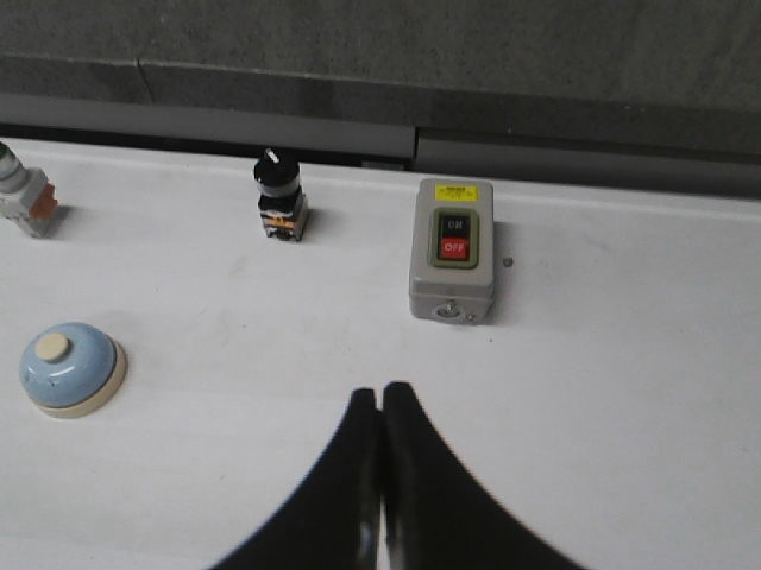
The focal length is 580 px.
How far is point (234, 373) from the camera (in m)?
0.410
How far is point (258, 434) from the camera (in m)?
0.384
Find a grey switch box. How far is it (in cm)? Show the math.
Location: (453, 236)
Endpoints: (451, 181), (451, 322)
Size in pixels = 322 − 181 = 141 px
True size ≈ 10.8 cm
Distance from the camera = focal length × true size / size in pixels = 580 × 10.8 / 141 = 44.4 cm
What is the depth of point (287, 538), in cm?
6.6
